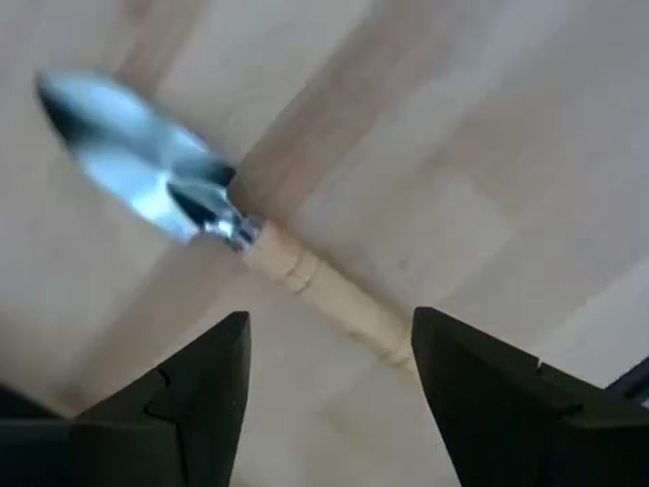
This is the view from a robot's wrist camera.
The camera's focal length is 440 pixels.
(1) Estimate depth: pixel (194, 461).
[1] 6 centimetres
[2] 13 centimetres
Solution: 1
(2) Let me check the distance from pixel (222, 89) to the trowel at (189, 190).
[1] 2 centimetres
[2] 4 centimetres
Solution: 2
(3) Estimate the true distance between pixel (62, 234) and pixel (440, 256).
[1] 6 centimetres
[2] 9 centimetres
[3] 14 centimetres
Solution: 3
